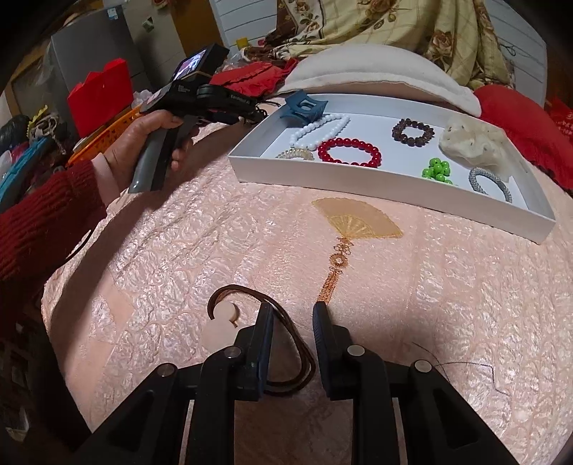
Q1. What distance separates the point at (292, 190) from the camera, in m?
A1. 0.198

Q2. The point at (413, 161): more than 0.4 metres from the lens or not?
A2. Nope.

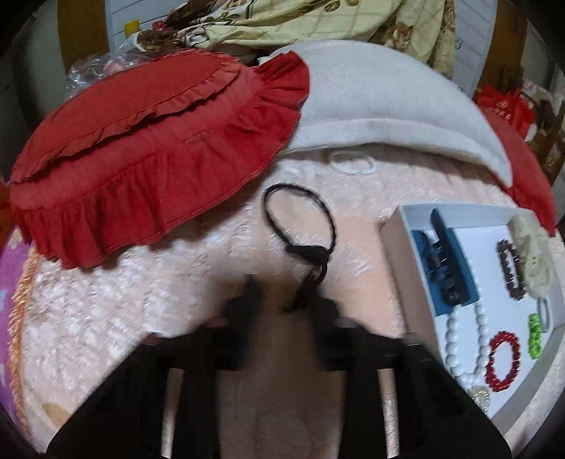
Q3. What distance separates the point at (322, 408) from the camera, in m?
A3. 0.089

Q4. The point at (322, 61): more than 0.3 metres from the lens or not?
A4. Nope.

